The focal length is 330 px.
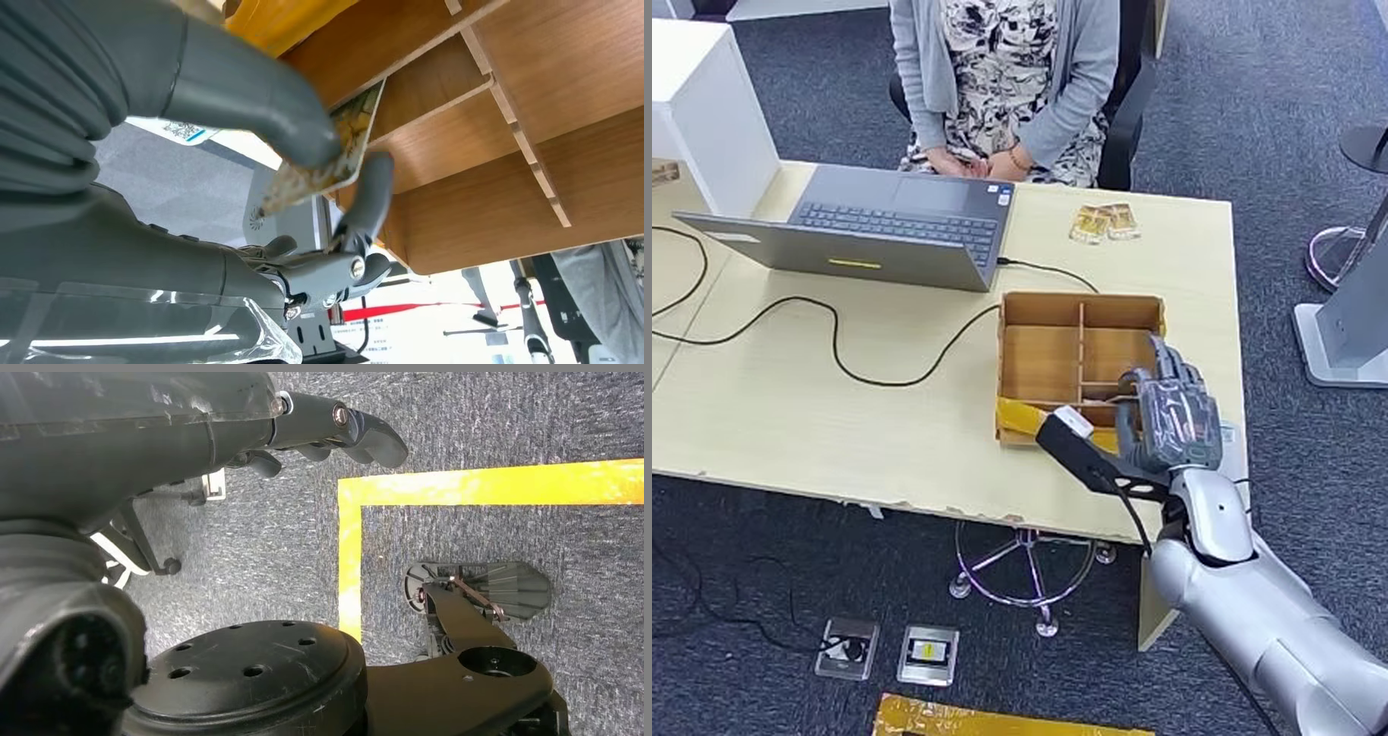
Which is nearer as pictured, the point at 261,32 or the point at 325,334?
the point at 261,32

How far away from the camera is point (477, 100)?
18.1 cm

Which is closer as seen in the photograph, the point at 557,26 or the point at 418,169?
the point at 557,26

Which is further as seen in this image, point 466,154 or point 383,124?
point 466,154

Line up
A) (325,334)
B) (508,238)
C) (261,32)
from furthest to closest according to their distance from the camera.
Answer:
(325,334) > (508,238) > (261,32)

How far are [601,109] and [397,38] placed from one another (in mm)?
132

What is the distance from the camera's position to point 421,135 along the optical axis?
206 millimetres

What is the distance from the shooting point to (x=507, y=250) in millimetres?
194

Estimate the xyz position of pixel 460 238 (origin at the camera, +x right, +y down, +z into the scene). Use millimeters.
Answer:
(92, 34, 214)

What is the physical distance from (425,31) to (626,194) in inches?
5.48

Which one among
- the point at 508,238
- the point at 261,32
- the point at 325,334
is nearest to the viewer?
the point at 261,32

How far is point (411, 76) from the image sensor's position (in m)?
0.148

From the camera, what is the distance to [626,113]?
17.3cm

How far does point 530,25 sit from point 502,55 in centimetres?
1.7

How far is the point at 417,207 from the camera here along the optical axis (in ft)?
0.789

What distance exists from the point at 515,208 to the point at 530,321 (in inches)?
77.10

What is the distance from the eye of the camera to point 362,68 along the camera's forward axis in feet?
0.448

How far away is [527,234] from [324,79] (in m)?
0.146

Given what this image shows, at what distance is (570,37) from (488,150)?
0.075 m

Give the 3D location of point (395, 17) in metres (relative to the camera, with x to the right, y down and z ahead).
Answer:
(0.030, -0.068, 0.130)

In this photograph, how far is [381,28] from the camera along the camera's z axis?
13.4cm

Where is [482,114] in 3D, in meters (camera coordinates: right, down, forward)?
(0.093, -0.041, 0.188)

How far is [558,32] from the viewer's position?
149 millimetres
